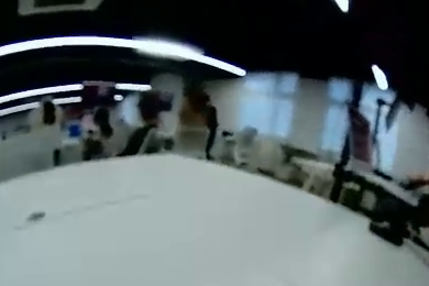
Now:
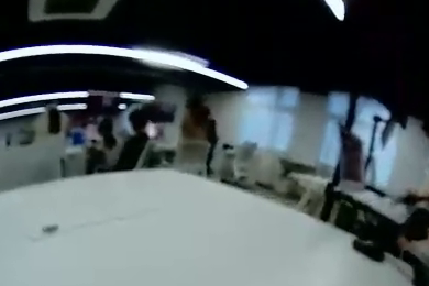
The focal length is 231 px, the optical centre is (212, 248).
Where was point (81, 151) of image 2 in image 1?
[78, 142]
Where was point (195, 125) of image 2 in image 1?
[194, 112]
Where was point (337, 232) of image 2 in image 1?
[349, 214]
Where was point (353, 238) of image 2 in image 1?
[367, 220]
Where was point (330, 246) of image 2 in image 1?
[344, 229]
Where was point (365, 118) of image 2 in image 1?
[368, 102]
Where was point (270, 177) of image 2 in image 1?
[271, 163]
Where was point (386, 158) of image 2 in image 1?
[390, 142]
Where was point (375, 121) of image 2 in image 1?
[379, 105]
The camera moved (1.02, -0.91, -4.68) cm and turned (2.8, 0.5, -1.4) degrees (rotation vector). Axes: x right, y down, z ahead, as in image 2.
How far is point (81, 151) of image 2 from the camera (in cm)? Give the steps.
Match in image 1: (78, 142)
Lens distortion: too large to triangulate
Depth: about 231.8 cm
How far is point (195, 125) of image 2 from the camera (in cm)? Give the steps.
Match in image 1: (194, 112)
Lens distortion: too large to triangulate
Depth: about 266.3 cm
